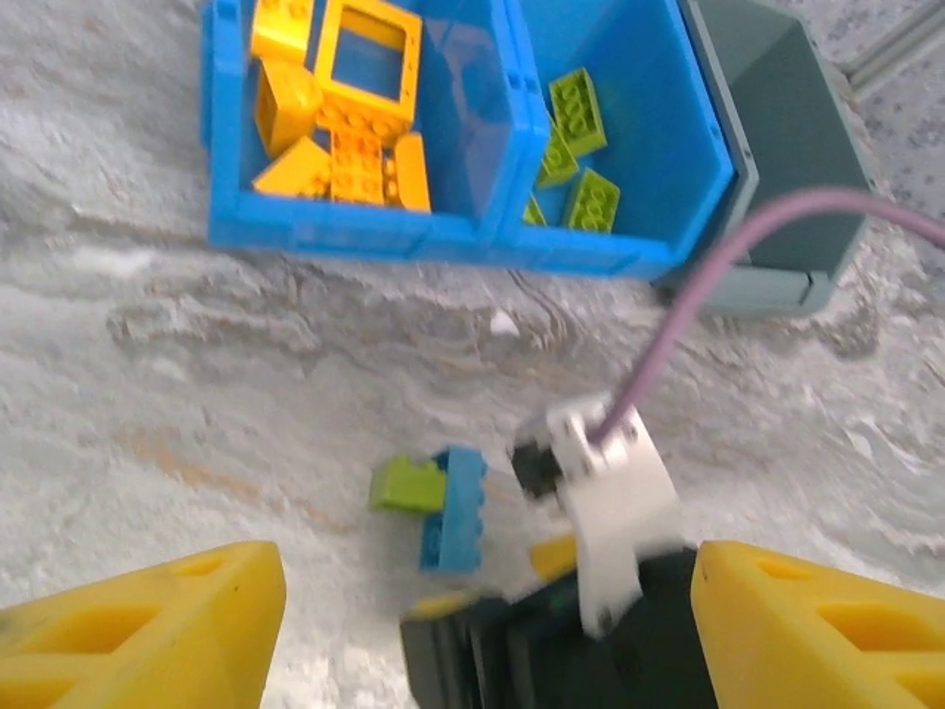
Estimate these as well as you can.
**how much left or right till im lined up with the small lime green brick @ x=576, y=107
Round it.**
About 7 cm to the right, I think.

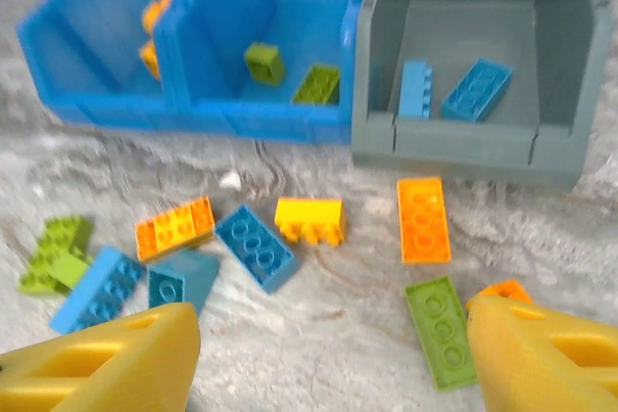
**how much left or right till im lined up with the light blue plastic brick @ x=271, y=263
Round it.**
About 4 cm to the left, I think.

